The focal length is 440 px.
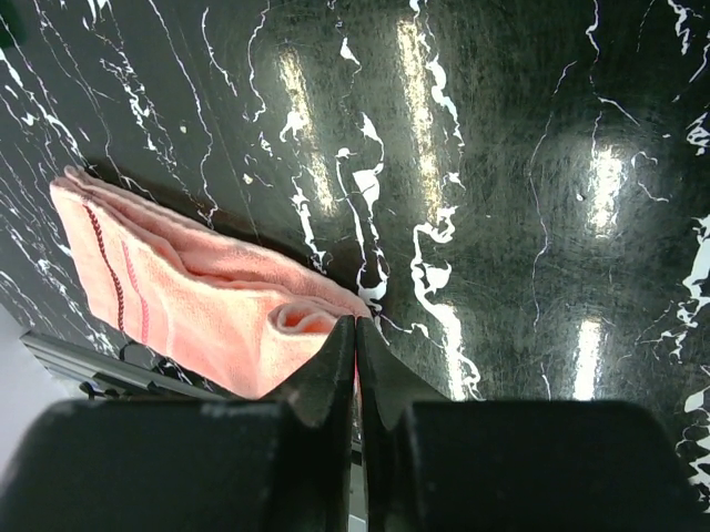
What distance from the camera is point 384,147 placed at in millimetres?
204

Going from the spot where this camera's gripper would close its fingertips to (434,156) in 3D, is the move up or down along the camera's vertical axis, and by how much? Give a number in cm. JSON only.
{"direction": "up", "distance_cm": 7.1}

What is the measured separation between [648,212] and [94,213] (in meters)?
0.35

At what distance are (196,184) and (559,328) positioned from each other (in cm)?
23.2

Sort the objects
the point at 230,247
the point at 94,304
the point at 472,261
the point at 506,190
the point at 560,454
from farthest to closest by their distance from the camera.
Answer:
the point at 94,304, the point at 230,247, the point at 472,261, the point at 506,190, the point at 560,454

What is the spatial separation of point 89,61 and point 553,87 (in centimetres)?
26.1

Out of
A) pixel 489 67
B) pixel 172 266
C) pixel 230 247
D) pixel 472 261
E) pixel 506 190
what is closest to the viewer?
pixel 489 67

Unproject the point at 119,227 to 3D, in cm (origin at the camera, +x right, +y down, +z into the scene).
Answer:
(-17.6, -3.2, 31.6)

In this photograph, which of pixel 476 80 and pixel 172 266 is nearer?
pixel 476 80

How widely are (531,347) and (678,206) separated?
0.10 m

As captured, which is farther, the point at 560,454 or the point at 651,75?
the point at 651,75

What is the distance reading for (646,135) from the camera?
0.15 metres

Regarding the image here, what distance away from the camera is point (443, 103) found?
0.18 m

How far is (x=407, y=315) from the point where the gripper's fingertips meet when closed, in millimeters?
119

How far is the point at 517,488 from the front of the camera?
31 mm

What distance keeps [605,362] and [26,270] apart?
24.28 inches

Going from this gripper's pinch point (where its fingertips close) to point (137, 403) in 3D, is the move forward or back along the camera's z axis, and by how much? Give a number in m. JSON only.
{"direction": "back", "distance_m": 0.115}

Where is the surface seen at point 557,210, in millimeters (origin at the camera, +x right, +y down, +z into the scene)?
(84, -26, 184)

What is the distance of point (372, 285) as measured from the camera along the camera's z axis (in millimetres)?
263

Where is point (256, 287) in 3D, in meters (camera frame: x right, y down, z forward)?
(-0.068, 0.011, 0.287)

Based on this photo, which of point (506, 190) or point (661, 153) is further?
point (506, 190)

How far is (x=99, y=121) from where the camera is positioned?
288 millimetres

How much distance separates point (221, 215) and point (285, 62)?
12.1 cm

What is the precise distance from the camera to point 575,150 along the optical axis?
0.547ft

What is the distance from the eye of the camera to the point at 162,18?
8.52 inches

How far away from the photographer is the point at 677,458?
3.2 centimetres

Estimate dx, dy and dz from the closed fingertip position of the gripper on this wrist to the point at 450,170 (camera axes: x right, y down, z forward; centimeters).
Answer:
(4.3, -6.5, 4.6)
